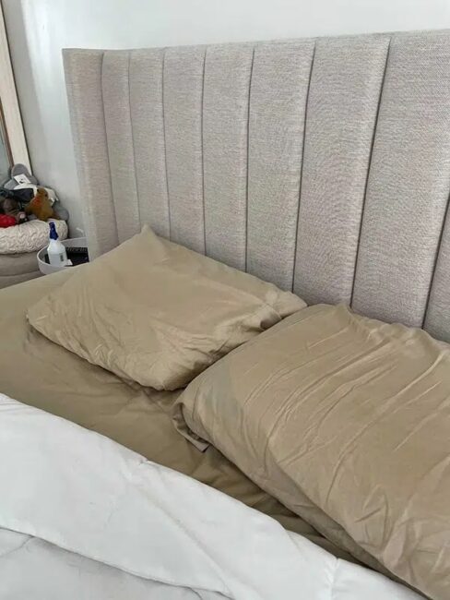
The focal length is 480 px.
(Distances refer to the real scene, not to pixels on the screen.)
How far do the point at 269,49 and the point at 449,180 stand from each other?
1.69 ft

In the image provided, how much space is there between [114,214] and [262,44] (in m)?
0.87

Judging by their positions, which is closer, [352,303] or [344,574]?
[344,574]

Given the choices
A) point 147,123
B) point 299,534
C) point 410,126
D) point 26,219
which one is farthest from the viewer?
point 26,219

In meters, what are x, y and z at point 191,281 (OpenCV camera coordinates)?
(-0.08, -0.05, 1.18)

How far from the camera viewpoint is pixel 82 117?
5.29 ft

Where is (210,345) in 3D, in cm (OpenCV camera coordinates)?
(-3, 10, 104)

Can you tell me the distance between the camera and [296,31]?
1.17 meters

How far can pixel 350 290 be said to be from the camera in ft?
3.73

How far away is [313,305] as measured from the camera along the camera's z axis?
1172mm

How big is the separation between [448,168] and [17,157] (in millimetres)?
2354

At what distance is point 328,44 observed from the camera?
99 centimetres

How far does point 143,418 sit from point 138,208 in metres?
0.87

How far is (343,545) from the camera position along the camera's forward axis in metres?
0.69

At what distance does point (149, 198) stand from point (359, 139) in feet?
2.60

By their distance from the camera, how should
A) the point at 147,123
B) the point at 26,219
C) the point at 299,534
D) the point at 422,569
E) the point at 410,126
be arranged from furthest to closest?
1. the point at 26,219
2. the point at 147,123
3. the point at 410,126
4. the point at 299,534
5. the point at 422,569

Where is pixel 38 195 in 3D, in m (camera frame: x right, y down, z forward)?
(-0.91, -0.51, 2.33)

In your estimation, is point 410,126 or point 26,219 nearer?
point 410,126

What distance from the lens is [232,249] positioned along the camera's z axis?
1.37 meters

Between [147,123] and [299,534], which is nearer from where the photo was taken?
[299,534]

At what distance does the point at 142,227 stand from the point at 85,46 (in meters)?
0.82

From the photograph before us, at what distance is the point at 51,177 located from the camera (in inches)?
98.9

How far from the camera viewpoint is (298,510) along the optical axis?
740mm
